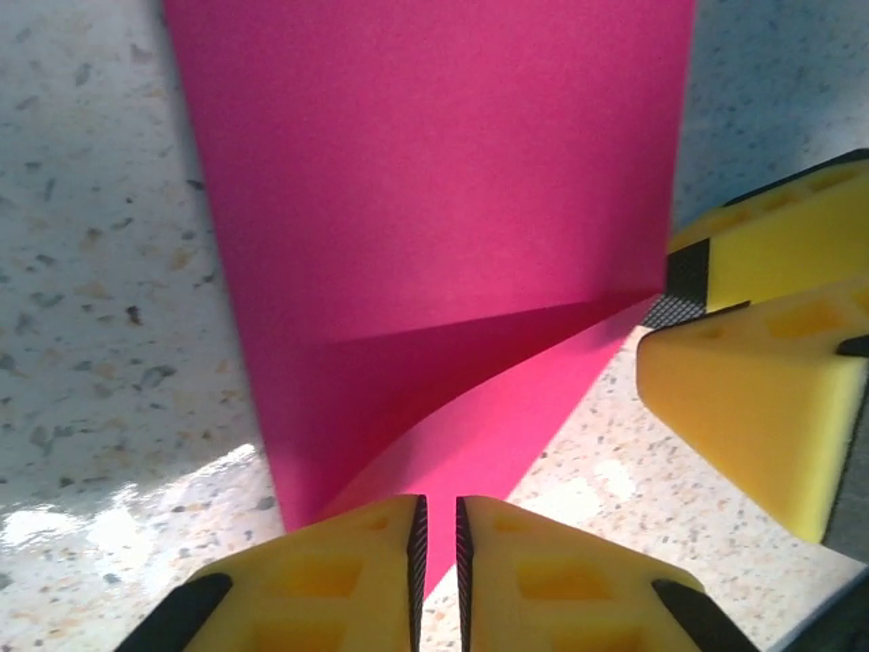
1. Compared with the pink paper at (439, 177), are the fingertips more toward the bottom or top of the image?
The fingertips are nearer the bottom of the image than the pink paper at (439, 177).
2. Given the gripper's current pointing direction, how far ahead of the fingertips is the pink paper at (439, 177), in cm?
About 4.3 centimetres along the axis.
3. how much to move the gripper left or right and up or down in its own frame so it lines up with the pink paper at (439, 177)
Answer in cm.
Move 0.1 centimetres left and 5.1 centimetres up.
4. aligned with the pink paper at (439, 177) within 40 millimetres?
no
